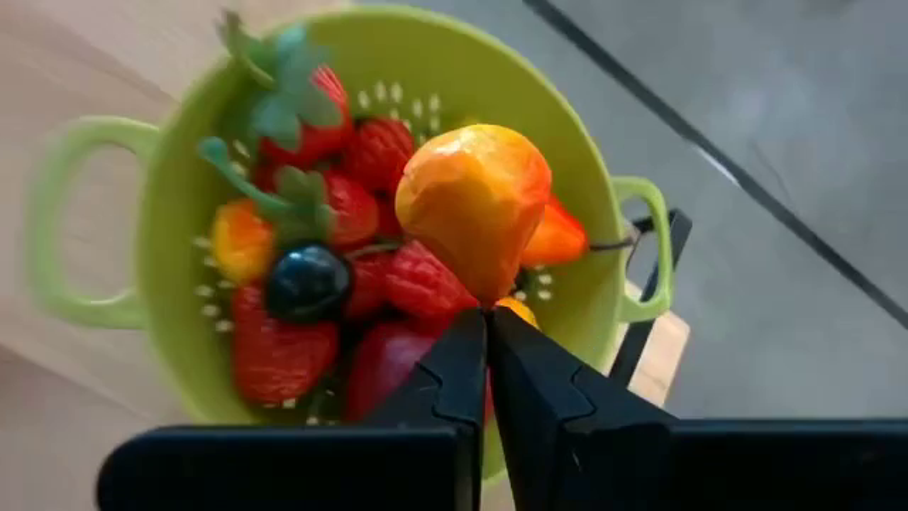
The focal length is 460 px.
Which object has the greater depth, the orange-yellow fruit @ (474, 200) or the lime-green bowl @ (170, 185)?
the lime-green bowl
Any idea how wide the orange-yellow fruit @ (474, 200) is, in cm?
about 2.9 centimetres
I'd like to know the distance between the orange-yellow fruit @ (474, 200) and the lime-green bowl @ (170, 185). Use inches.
about 3.4 inches
